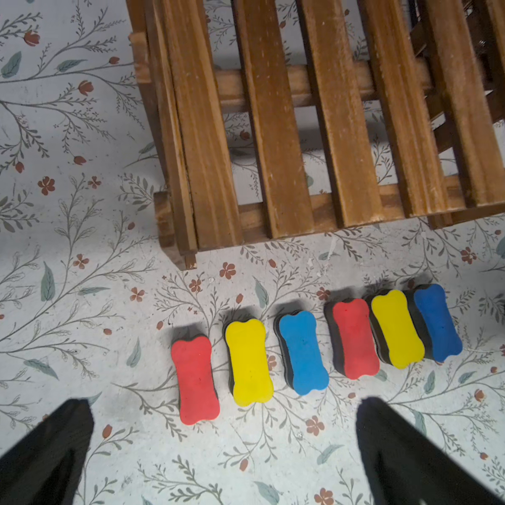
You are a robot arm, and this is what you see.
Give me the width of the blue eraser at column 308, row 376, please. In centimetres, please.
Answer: Something like 3.5 centimetres.
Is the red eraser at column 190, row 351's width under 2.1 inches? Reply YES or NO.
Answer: YES
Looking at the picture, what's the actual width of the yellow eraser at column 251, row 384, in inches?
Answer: About 1.3 inches, judging by the image.
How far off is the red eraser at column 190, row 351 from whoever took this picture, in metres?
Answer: Looks like 0.257 metres.
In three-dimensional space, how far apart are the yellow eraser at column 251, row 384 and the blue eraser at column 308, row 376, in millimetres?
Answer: approx 54 millimetres
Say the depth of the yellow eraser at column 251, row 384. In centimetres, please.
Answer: I'd estimate 26.0 centimetres.
